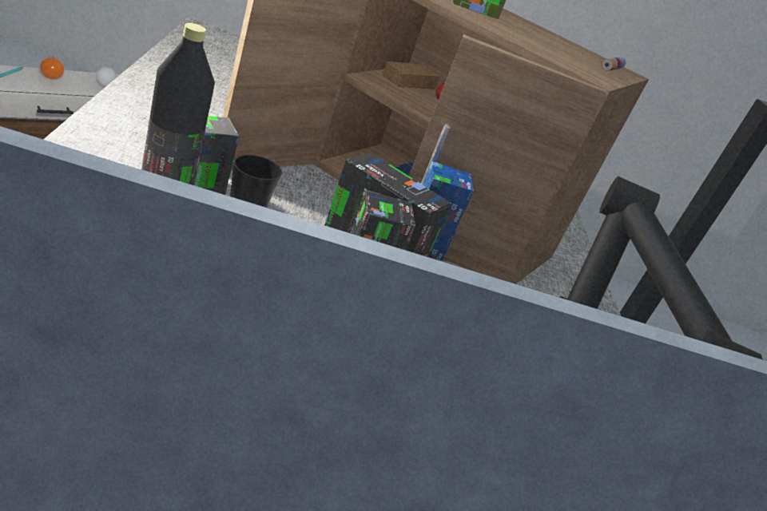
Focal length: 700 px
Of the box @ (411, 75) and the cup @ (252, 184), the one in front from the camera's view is the cup.
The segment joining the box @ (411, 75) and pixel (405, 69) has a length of 0.02 m.
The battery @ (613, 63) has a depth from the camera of 1.22 m.
